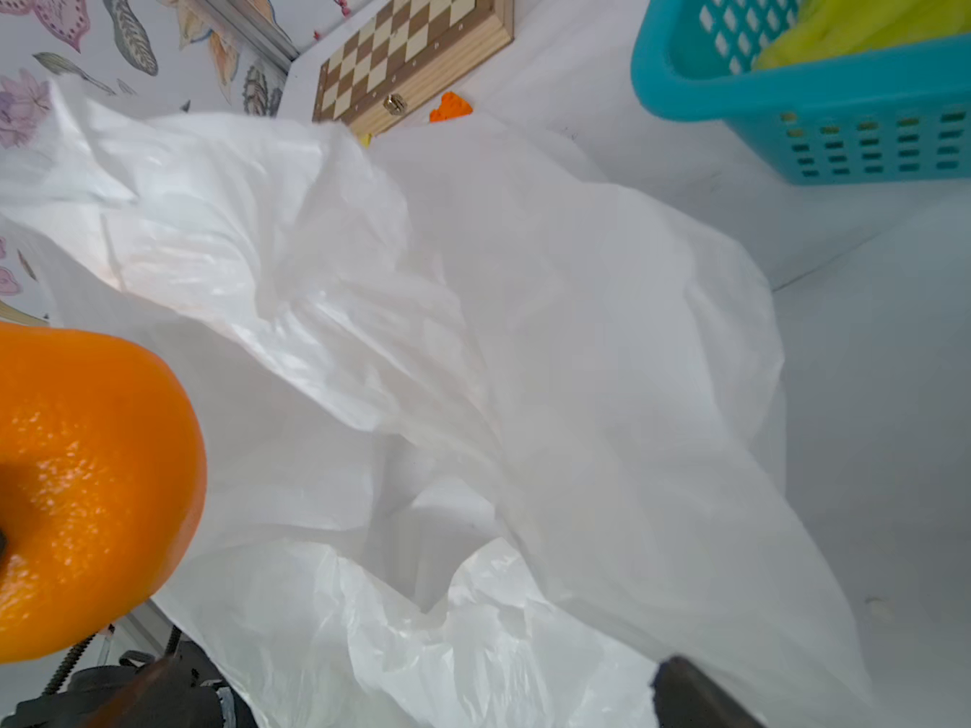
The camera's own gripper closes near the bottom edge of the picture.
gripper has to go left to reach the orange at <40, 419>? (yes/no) yes
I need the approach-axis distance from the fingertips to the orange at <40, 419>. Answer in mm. 29mm along the approach axis.
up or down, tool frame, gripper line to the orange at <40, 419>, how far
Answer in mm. Just 40mm up.
